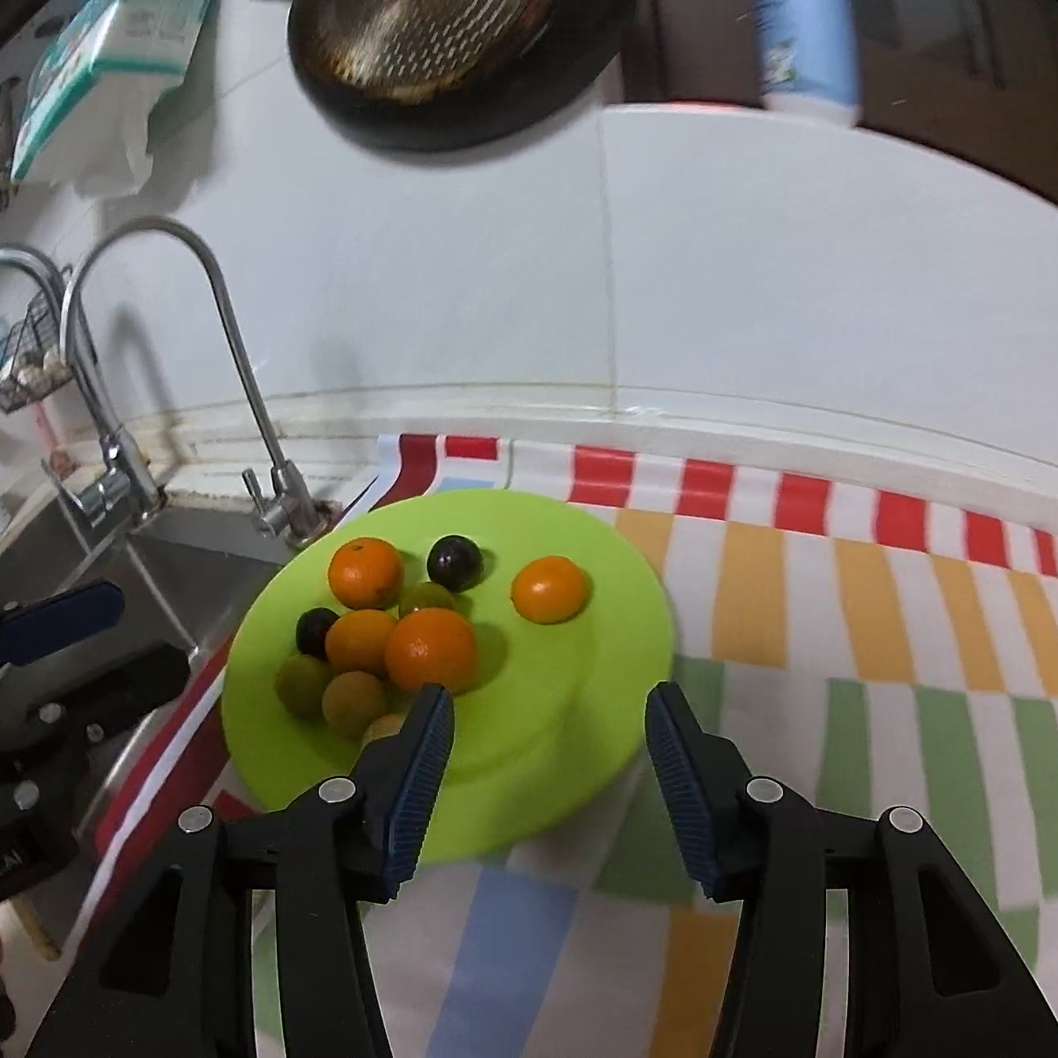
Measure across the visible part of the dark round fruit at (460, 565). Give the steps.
Physical size ≈ 2.9 cm
Edge pixels: (430, 550), (480, 575)
Size in pixels = √((480 - 430)² + (575 - 550)²) = 56 px
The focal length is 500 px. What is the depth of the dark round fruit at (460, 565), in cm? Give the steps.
Depth = focal length × physical size / size in pixels = 500 × 2.9 / 56 = 25.9 cm
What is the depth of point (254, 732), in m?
0.190
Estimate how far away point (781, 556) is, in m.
0.272
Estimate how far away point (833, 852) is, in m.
0.062
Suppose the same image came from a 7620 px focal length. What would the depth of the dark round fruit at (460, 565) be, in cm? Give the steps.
Depth = focal length × physical size / size in pixels = 7620 × 2.9 / 56 = 394.6 cm
